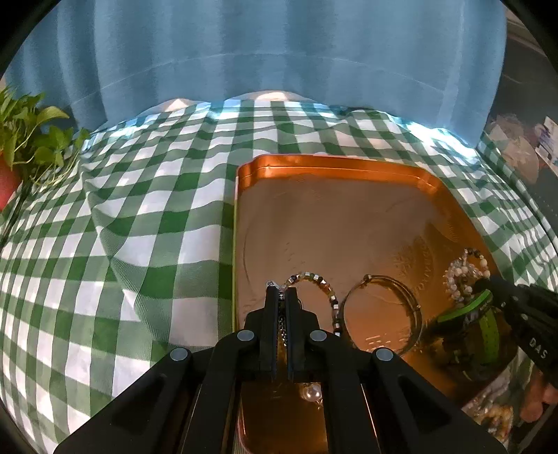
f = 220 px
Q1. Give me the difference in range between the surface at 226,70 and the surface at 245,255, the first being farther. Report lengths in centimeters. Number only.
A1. 12.5

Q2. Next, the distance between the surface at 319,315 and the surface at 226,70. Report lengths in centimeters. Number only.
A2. 38.9

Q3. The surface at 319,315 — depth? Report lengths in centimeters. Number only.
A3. 13.2

